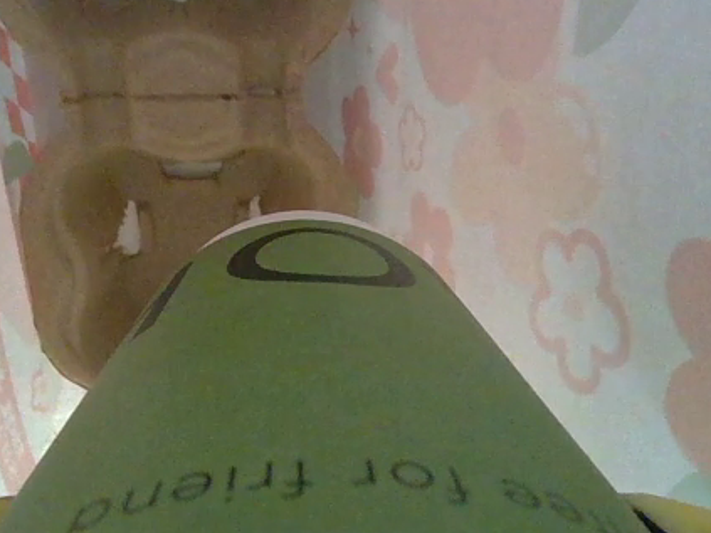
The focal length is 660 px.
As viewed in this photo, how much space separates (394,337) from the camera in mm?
80

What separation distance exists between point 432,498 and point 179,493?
0.070 feet

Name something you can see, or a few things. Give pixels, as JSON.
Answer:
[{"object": "takeout coffee", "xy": [305, 411]}, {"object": "brown cardboard cup carrier", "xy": [180, 126]}]

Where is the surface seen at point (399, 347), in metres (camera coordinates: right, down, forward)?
(0.005, 0.010, 0.078)

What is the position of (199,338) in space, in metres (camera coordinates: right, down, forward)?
(-0.019, 0.009, 0.080)

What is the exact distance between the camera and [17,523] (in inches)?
2.33

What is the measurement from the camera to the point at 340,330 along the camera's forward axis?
0.263 feet

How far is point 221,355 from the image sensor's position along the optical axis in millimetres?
75

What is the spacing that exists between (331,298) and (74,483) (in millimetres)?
40

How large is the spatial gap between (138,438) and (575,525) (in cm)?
4.1

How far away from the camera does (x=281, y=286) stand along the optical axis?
91mm

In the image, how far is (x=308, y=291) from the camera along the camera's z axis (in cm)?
8.9

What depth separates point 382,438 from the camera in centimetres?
6.2

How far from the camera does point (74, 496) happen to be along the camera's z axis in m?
0.058
